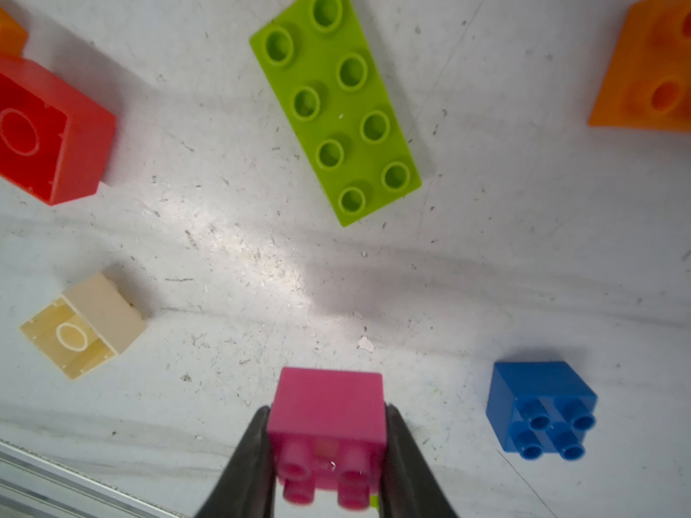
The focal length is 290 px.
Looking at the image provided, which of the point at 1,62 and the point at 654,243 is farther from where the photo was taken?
the point at 654,243

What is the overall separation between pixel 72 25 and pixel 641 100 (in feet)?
0.603

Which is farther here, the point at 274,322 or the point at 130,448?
the point at 130,448

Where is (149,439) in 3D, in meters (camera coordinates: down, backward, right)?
(0.097, -0.161, -0.114)

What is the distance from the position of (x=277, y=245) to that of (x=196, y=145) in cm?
4.6

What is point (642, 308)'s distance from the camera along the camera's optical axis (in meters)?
0.128

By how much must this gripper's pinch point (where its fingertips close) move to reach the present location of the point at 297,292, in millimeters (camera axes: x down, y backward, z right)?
(-37, -32, -17)

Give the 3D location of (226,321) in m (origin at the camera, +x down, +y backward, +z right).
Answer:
(0.027, -0.133, -0.056)

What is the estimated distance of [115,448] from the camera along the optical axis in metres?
0.165

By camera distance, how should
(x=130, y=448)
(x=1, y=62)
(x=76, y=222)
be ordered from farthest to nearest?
(x=130, y=448)
(x=76, y=222)
(x=1, y=62)

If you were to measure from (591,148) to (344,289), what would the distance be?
101 mm

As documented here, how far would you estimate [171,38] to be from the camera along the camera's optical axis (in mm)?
95

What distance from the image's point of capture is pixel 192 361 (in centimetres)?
14.1

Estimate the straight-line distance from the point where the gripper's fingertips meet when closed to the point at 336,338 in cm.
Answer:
4.3

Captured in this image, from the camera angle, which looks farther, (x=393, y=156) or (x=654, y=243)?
(x=654, y=243)

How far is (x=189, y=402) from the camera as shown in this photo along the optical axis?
151mm

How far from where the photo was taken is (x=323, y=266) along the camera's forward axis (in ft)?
0.404

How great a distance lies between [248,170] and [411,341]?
3.88 inches

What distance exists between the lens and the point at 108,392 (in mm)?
150

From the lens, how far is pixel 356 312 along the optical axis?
5.14 inches

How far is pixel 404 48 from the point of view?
0.317ft

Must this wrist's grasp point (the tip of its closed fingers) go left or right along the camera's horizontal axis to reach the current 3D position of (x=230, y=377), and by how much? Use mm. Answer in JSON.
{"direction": "left", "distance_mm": 53}

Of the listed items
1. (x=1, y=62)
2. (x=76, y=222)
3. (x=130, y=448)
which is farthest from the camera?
(x=130, y=448)

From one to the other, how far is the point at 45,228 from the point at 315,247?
11.8cm

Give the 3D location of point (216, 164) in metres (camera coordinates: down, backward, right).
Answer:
(-0.034, -0.109, -0.050)

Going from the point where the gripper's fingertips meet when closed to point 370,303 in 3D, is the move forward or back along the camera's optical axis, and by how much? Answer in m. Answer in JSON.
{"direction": "forward", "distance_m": 0.034}

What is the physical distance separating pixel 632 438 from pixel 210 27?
9.87 inches
